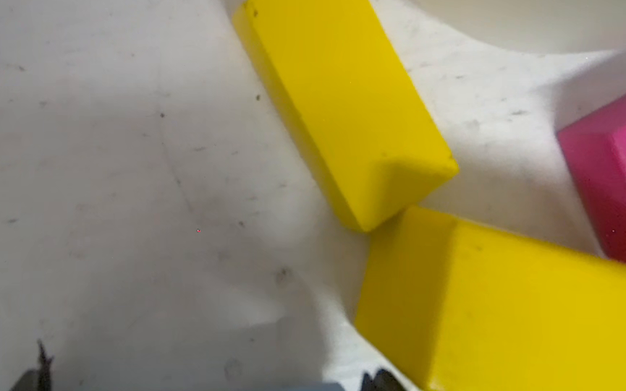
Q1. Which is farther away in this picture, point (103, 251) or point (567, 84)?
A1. point (567, 84)

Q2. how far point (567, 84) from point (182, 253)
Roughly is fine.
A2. 0.10m

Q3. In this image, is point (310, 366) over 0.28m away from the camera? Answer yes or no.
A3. no

